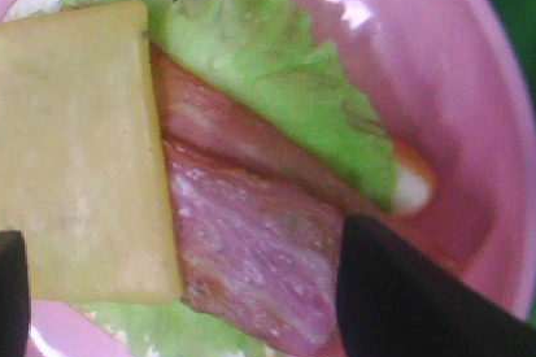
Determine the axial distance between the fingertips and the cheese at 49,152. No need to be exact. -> 0.07 m
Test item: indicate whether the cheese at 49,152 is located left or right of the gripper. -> Left
